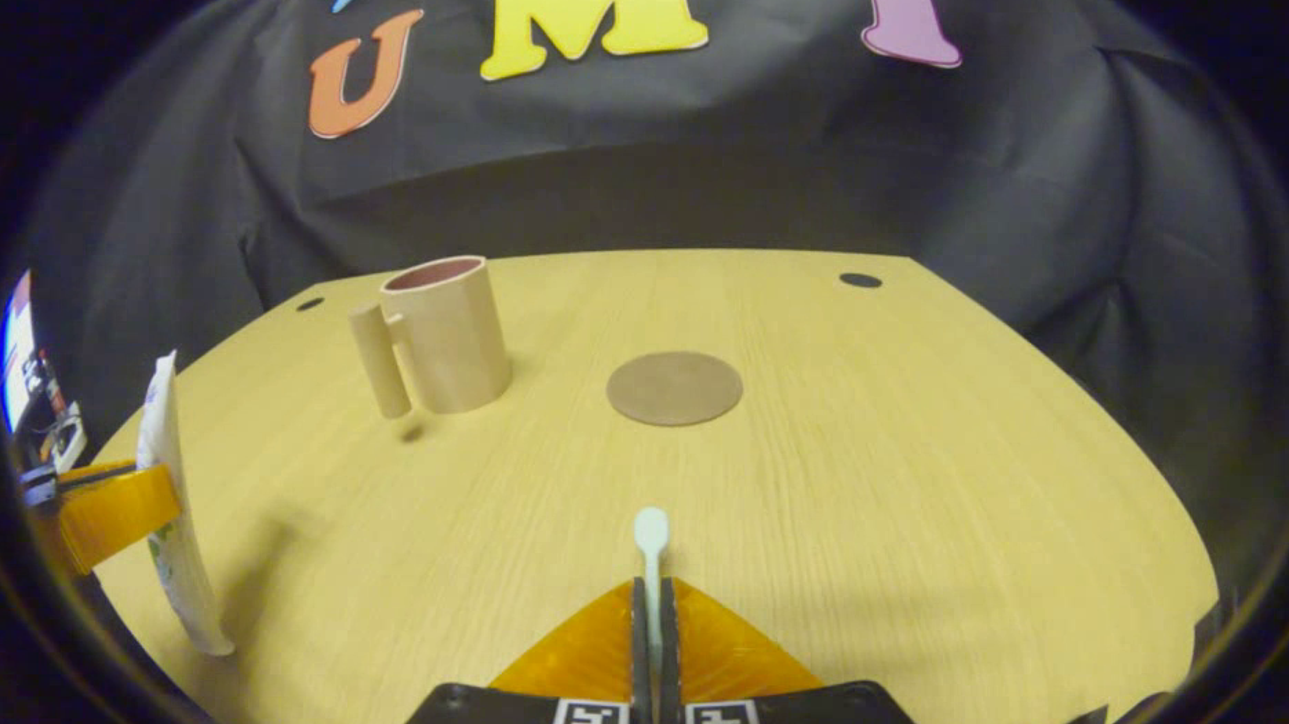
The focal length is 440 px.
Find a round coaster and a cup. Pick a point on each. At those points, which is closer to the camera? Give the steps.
Round coaster: pixel (672, 388), depth ≈ 28.0 cm
Cup: pixel (432, 316), depth ≈ 22.4 cm
Depths: 22.4 < 28.0
Closer to the camera: cup
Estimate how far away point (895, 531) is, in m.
0.168
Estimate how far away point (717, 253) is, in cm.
58.2
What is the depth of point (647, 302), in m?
0.421
